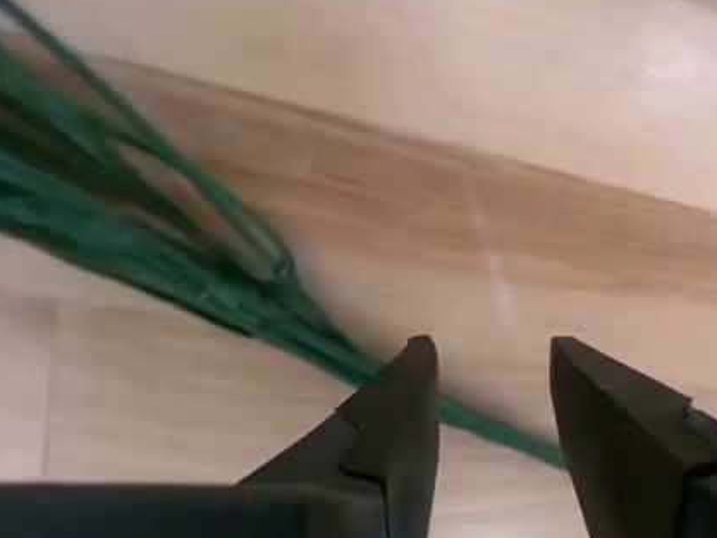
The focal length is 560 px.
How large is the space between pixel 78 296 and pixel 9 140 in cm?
3.5

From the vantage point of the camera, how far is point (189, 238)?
13.1cm

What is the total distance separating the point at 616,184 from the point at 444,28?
0.201ft

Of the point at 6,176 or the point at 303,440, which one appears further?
the point at 6,176

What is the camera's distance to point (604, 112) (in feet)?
0.436

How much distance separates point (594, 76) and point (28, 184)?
12.8 cm

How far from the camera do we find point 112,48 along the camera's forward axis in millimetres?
117

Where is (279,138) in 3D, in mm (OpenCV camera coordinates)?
(-17, -29, 127)

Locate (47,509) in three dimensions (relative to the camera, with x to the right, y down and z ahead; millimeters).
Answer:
(-20, 15, 39)

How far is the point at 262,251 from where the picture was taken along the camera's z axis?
135 mm

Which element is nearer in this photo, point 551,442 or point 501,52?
point 501,52

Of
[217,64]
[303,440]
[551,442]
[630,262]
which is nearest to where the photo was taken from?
[303,440]

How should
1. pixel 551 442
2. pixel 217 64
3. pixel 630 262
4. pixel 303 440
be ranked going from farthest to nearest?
pixel 551 442, pixel 630 262, pixel 217 64, pixel 303 440

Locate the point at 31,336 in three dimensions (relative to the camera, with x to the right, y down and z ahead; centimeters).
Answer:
(-7.3, 1.5, 13.6)

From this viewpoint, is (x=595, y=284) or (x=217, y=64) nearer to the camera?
(x=217, y=64)

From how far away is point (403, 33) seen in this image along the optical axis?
4.77 inches

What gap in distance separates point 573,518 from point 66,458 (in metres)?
0.155

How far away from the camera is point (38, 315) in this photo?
135 mm

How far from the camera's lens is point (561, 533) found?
0.186 m

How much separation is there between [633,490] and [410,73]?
0.096 metres

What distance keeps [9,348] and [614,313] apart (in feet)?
0.506

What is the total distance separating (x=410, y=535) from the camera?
0.242ft

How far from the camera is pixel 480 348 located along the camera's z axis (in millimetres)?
153
